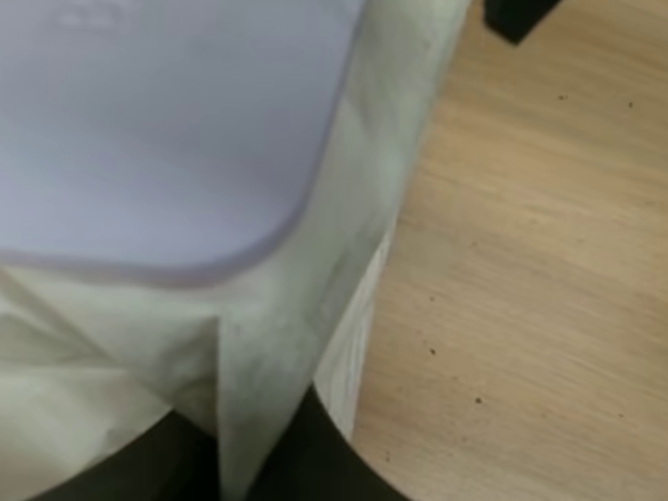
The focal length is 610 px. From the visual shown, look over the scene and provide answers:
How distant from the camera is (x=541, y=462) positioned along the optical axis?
0.494ft

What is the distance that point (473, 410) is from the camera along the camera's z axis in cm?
15.4

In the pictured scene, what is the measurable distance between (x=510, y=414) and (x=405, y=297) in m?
0.041

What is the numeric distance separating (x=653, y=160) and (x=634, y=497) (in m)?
0.108

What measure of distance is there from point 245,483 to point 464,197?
125mm

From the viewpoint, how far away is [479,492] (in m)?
0.145

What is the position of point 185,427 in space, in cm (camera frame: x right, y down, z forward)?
(-2.4, 2.9, 9.6)

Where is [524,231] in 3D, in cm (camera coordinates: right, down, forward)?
(5.6, -0.5, 18.0)

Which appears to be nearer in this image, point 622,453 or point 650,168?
point 622,453

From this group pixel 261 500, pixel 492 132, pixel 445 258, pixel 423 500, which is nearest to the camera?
pixel 261 500

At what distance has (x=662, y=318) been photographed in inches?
6.84

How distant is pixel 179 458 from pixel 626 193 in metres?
0.164

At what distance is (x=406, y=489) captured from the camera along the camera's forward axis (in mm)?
143

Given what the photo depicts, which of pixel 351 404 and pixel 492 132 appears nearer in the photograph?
pixel 351 404

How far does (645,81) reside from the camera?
0.214m

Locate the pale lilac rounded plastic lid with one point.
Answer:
[101, 62]

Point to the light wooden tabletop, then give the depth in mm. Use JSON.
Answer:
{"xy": [566, 295], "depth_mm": 173}

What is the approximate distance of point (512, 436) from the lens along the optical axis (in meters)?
0.153

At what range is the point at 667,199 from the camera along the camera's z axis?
193mm
